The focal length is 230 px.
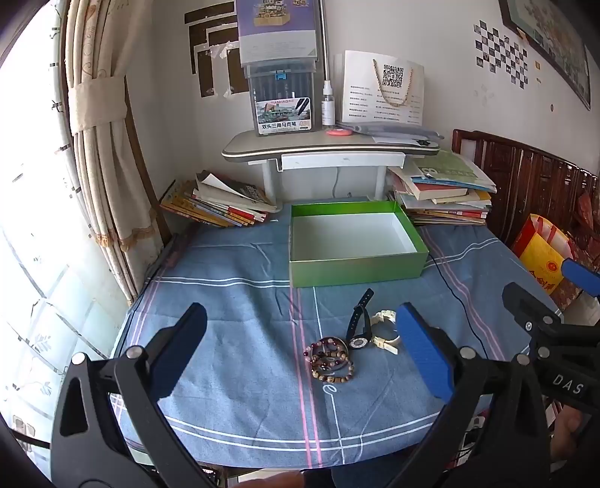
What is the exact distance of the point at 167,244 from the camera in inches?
21.88

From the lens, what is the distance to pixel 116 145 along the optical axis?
318 millimetres

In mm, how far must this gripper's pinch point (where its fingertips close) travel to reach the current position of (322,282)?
323

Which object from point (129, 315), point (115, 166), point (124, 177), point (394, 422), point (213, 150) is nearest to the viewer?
point (394, 422)

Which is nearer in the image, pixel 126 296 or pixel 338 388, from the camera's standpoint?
pixel 338 388

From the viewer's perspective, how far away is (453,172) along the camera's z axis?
49.6cm

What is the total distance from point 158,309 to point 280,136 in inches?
18.44

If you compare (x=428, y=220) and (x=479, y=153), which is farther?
(x=479, y=153)

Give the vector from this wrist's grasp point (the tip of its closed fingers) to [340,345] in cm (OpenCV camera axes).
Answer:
(6.6, 13.9, 21.2)

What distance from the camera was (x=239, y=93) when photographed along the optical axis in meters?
0.549

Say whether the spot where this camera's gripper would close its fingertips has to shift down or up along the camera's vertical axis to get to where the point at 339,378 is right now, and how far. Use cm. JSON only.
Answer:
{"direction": "down", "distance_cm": 17.6}

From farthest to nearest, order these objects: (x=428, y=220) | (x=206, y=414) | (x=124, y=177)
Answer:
(x=428, y=220) > (x=124, y=177) > (x=206, y=414)

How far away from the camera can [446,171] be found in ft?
1.636

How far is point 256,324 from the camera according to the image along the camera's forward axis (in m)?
0.387

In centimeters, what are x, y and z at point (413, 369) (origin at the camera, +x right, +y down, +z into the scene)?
(18.2, 20.9, 29.4)

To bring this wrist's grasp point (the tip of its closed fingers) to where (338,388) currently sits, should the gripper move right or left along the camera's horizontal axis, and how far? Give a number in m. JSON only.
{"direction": "right", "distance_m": 0.058}

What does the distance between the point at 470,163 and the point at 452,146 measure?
15.9 centimetres

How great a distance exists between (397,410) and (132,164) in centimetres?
64.8

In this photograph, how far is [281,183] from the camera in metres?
0.740

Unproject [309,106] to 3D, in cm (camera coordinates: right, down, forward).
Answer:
(2.1, -30.0, 46.3)

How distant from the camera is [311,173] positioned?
2.391 ft

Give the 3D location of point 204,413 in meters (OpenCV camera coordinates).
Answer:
(-0.145, 0.264, 0.252)

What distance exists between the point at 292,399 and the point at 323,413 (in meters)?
0.051

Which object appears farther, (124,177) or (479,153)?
(479,153)

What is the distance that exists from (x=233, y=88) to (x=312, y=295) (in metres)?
0.585

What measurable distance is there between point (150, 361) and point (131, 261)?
0.458 metres

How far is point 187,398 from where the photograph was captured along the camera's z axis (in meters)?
0.268
